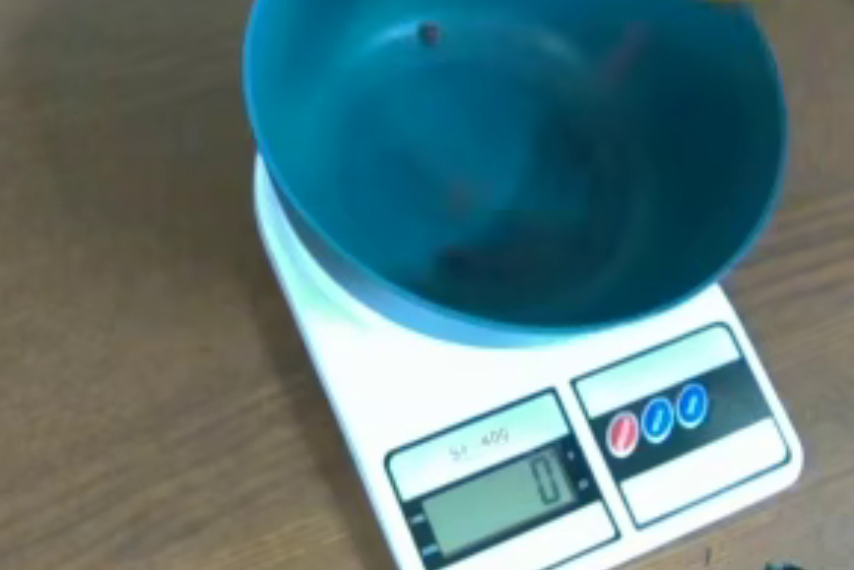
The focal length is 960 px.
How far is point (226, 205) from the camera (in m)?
0.383
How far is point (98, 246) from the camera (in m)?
0.371
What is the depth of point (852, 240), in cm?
40.2
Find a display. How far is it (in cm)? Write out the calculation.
Location: (518, 491)
Edge pixels: (432, 530), (562, 474)
Size in the image = sqrt((562 - 432)^2 + (530 - 474)^2) = 142 px
Physical size: about 5.0 cm
Distance from the camera = focal length * physical size / size in the image = 960 * 5.0 / 142 = 33.8 cm
